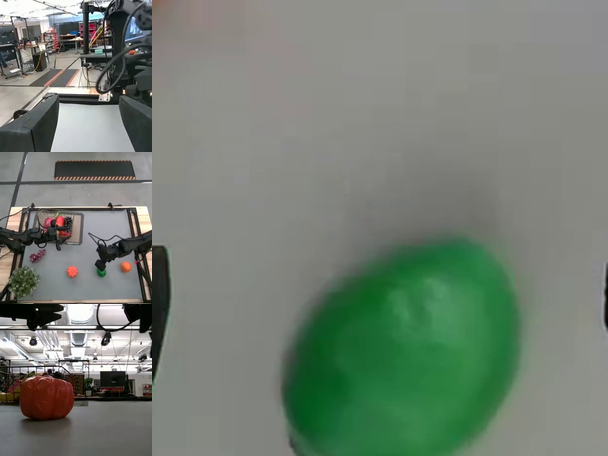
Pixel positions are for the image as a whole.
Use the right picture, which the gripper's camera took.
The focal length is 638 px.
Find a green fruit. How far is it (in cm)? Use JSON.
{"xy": [406, 359], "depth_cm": 18.8}
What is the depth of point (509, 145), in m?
0.219
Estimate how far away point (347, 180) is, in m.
0.241
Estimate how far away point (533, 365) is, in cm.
22.1
